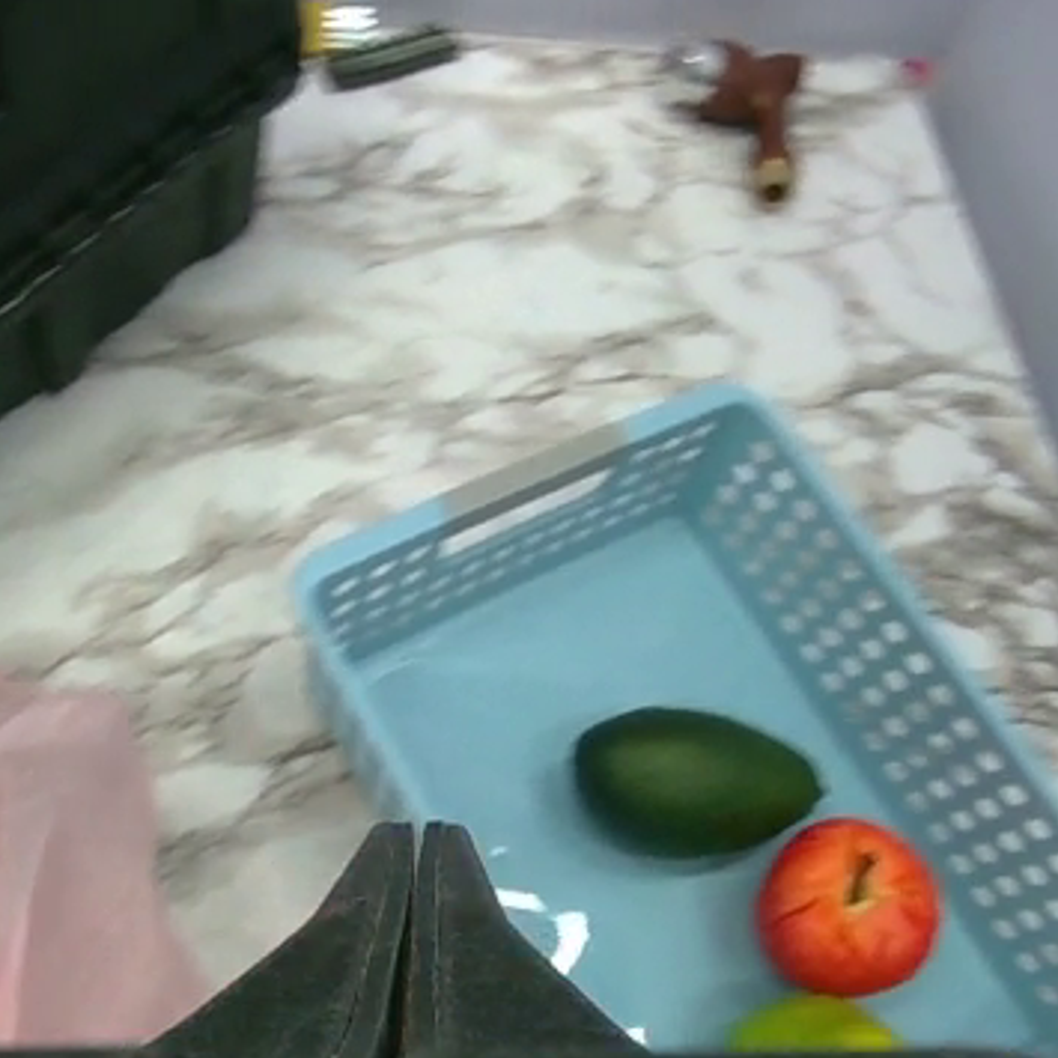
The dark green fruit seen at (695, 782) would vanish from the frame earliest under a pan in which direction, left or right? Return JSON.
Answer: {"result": "left"}
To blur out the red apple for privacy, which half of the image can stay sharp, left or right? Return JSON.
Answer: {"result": "left"}
